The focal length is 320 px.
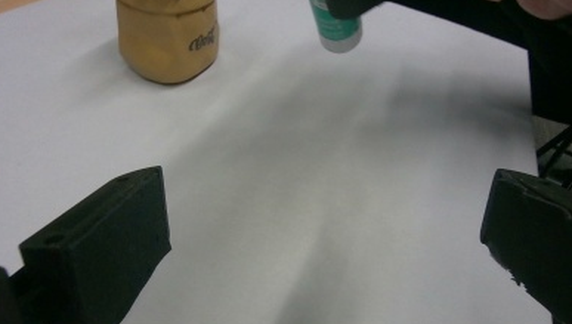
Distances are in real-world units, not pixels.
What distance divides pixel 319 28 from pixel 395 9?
12.57 inches

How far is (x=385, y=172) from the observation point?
0.780ft

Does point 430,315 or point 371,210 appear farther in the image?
point 371,210

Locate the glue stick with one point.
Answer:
[336, 25]

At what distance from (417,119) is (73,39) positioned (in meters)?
0.322

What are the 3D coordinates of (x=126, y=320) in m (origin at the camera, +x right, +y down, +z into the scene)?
(-0.077, 0.076, 0.154)

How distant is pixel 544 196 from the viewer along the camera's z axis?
0.223ft

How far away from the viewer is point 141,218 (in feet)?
0.244

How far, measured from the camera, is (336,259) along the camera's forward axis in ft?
0.616

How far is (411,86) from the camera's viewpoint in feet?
1.041

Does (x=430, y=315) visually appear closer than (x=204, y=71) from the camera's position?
Yes

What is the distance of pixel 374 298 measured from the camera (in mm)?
176

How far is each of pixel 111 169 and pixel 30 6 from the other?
0.790 feet

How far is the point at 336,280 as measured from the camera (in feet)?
0.589

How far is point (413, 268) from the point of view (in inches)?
7.49

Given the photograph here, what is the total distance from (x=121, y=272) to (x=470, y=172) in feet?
0.845

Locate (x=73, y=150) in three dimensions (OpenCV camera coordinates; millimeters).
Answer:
(-142, -8, 216)

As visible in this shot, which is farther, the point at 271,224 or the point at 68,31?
the point at 68,31
